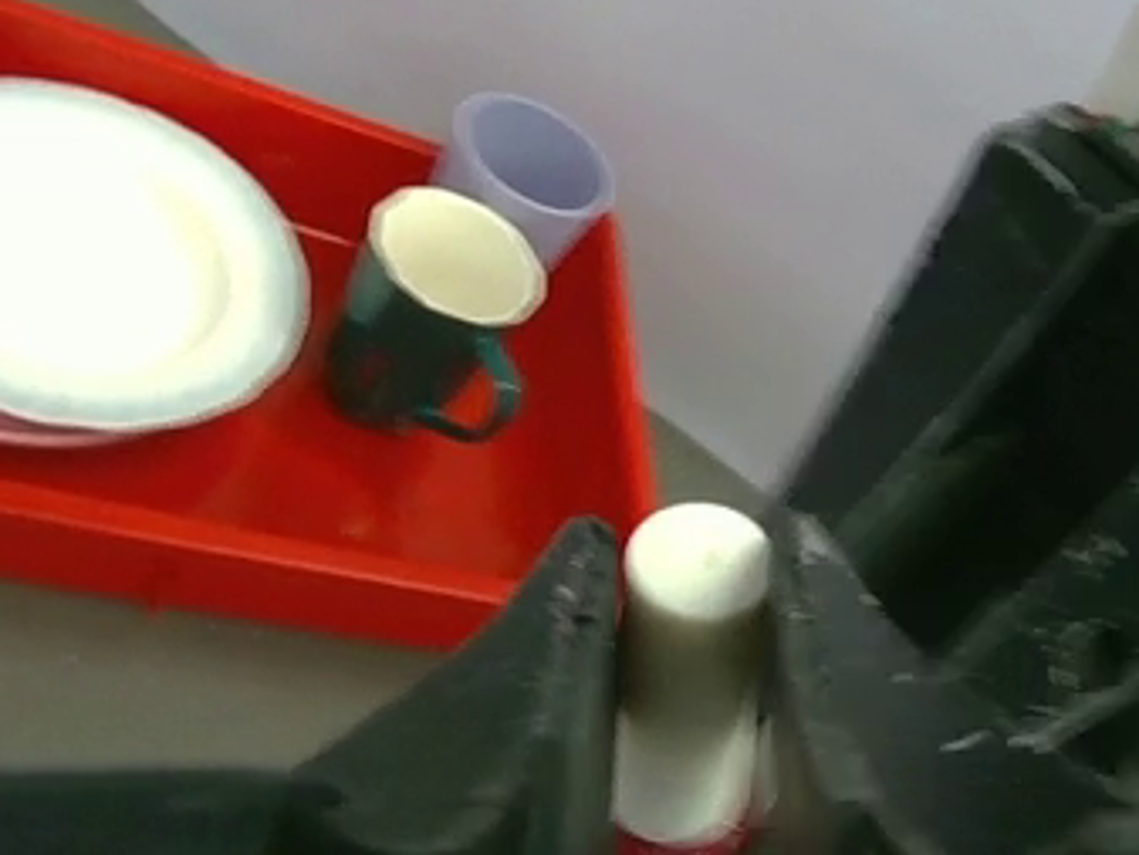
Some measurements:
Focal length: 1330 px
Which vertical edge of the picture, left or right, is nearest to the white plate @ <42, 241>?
Left.
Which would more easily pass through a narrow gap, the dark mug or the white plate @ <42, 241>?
The dark mug.
